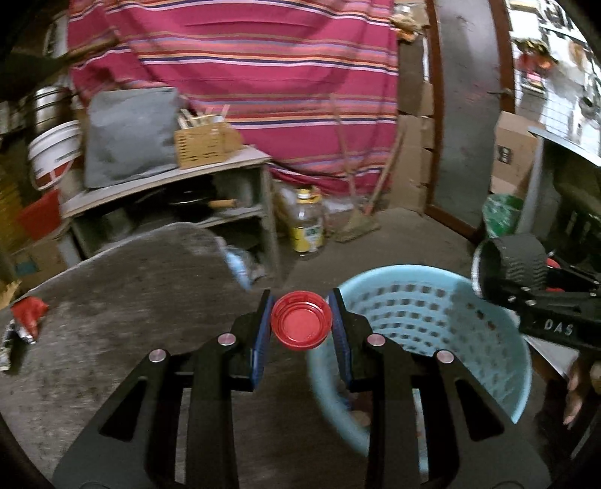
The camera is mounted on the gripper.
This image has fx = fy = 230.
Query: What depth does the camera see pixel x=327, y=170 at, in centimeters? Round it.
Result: 127 cm
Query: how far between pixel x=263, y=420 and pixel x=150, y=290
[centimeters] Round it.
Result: 23 cm
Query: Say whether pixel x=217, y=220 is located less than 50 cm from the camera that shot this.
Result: No
